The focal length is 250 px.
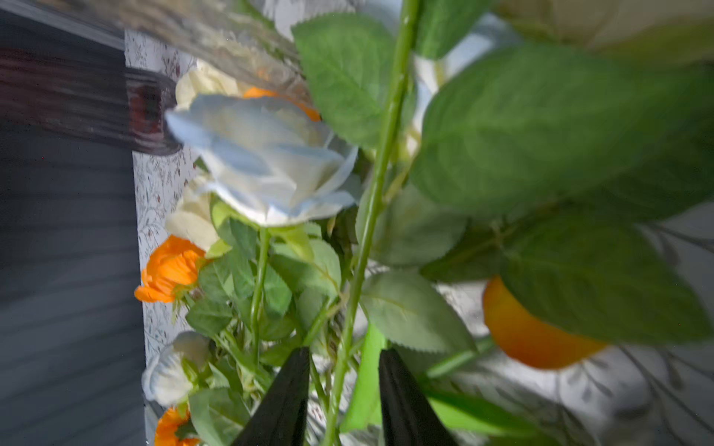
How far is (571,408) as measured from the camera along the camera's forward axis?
0.103 metres

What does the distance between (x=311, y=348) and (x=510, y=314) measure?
0.394 ft

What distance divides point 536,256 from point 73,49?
2.695 feet

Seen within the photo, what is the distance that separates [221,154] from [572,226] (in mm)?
113

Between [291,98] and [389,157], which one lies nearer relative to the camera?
[389,157]

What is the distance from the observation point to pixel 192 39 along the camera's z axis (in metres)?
0.082

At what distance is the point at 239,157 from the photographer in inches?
3.23

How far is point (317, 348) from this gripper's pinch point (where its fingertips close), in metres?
0.075

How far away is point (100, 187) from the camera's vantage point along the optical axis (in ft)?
1.771

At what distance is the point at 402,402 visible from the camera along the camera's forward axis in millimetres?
67

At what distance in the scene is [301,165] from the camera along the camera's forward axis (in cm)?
8.8

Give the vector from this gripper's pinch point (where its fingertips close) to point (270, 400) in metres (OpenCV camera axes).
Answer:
(-0.022, -0.003, -0.025)

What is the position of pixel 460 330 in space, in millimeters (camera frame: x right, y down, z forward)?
(46, 42, 100)

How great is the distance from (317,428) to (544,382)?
0.170 m

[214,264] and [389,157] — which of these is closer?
[389,157]

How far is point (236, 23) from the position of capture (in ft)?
0.263

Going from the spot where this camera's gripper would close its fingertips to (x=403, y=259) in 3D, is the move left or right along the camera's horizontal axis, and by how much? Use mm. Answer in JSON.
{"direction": "right", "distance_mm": 24}

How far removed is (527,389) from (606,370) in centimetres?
3.0

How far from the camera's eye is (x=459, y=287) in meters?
0.127

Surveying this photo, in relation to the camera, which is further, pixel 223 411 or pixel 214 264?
pixel 214 264

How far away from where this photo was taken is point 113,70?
0.283m

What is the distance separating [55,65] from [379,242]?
1.210 ft

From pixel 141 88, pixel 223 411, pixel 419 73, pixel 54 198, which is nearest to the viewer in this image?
pixel 419 73

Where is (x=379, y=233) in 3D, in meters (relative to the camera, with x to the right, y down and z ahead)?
(0.014, 0.006, 0.106)

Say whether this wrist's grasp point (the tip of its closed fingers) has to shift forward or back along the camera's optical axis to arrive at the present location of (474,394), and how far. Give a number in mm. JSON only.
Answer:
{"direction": "forward", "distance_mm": 31}

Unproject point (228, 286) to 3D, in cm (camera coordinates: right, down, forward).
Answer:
(-10.0, 5.4, 21.2)

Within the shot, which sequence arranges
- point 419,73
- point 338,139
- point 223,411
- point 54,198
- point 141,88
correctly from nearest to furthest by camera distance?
point 419,73 → point 338,139 → point 223,411 → point 141,88 → point 54,198
